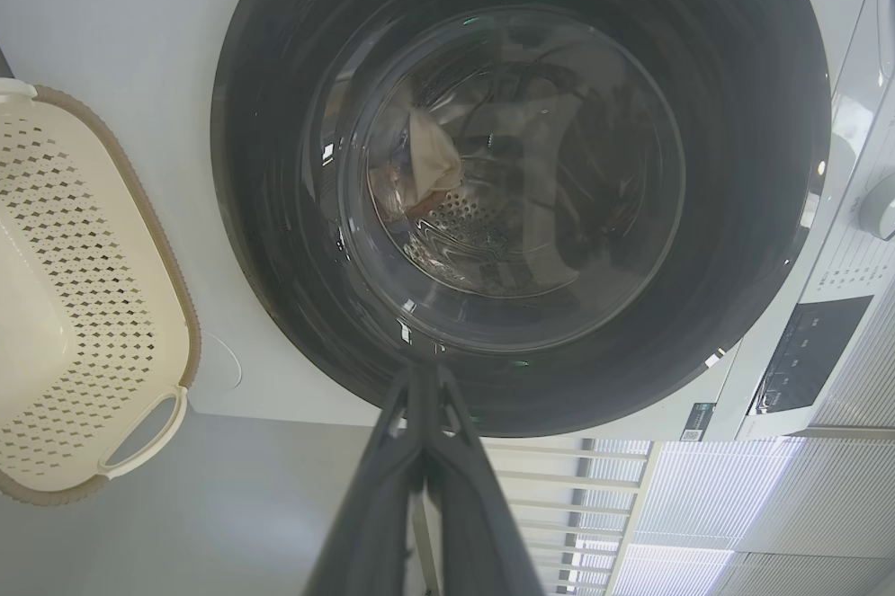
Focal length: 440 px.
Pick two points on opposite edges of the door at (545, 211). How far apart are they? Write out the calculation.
Actual size: about 44.3 cm
Edges: (221, 211), (801, 211)
Size in the image = 801 - 221 = 580 px
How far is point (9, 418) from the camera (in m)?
0.39
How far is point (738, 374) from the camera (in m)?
0.44
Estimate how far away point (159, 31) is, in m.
0.33
